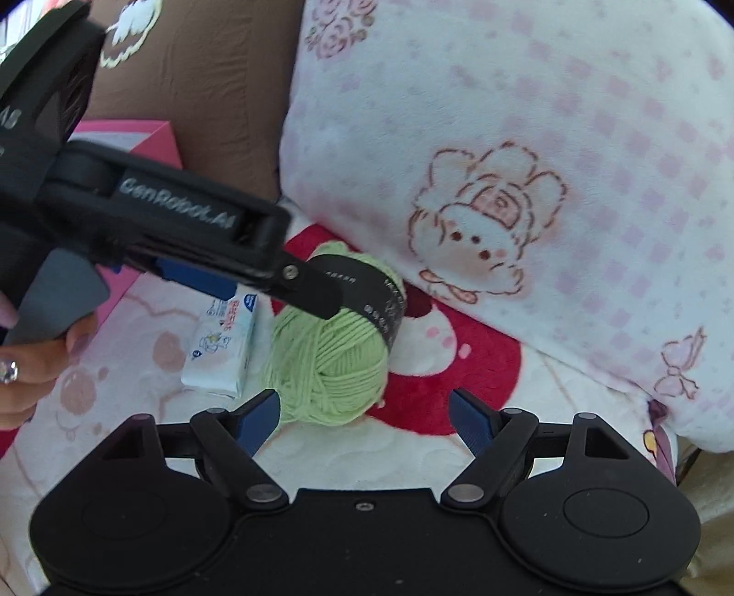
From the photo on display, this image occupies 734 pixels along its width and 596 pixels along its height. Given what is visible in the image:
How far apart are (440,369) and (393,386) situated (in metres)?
0.037

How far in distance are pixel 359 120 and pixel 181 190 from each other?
0.595ft

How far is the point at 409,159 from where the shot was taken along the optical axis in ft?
0.718

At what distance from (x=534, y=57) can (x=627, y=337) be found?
21.2 cm

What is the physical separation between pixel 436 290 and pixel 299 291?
0.165 metres

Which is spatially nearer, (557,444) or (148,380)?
(557,444)

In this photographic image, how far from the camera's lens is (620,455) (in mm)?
61

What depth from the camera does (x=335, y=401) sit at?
0.178m

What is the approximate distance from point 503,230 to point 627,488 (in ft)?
0.662

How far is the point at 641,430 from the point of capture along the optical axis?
0.708ft

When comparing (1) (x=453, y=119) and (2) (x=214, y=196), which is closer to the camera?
(2) (x=214, y=196)

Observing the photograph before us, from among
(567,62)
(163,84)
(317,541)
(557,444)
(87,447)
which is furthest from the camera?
(163,84)

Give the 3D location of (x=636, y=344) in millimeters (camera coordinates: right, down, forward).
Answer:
(217, 21, 207)

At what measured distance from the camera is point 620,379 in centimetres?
23.5

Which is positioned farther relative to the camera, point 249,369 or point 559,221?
point 249,369

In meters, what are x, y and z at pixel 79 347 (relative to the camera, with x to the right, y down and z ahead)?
(-0.249, 0.026, 0.221)

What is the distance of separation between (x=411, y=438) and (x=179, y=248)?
18.1 centimetres

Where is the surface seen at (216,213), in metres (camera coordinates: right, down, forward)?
(-0.039, -0.028, 0.082)

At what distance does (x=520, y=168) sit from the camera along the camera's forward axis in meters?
0.189

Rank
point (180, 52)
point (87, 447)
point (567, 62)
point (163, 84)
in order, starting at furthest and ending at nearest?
point (163, 84) → point (180, 52) → point (87, 447) → point (567, 62)

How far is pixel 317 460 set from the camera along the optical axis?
0.655 feet

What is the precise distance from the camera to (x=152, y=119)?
247 millimetres

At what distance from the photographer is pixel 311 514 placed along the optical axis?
5.2 cm
